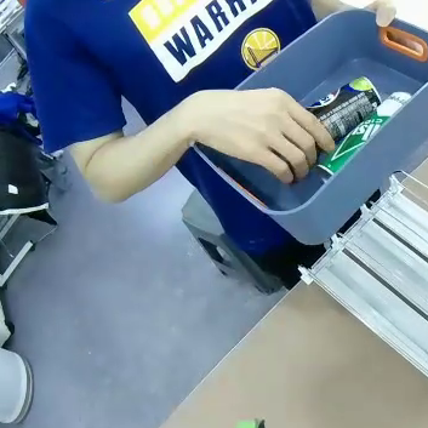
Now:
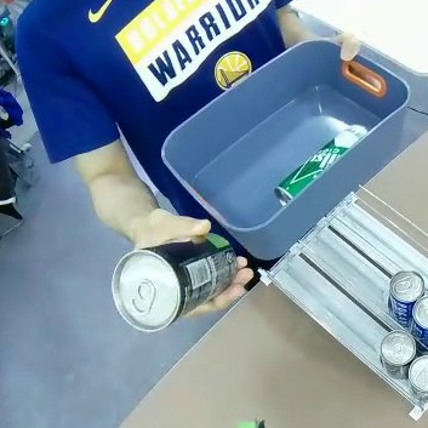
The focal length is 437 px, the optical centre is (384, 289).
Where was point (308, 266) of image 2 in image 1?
[353, 262]
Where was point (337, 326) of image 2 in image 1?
[386, 327]
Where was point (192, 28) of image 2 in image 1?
[213, 3]
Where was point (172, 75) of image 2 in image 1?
[192, 54]
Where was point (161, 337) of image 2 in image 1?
[203, 341]
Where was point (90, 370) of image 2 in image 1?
[128, 374]
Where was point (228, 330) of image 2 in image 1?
[267, 333]
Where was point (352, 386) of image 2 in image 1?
[403, 392]
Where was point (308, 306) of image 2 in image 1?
[354, 306]
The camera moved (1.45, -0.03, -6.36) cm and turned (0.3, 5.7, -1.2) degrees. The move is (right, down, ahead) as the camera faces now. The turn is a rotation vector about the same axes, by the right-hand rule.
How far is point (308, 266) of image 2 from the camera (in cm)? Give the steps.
In image 1: (353, 262)
Lens distortion: small
Without the rotation = (353, 262) rotated by (-0.3, -5.7, 1.2) degrees = (309, 263)
Disparity in y = 263 - 266 = -3 px, too small to triangulate
Depth ~ 79.4 cm
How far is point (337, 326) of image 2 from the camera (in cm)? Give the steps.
In image 1: (386, 327)
Lens distortion: small
Without the rotation = (386, 327) rotated by (-0.3, -5.7, 1.2) degrees = (342, 329)
Disparity in x = 342 - 337 = 5 px, too small to triangulate
Depth ~ 75.0 cm
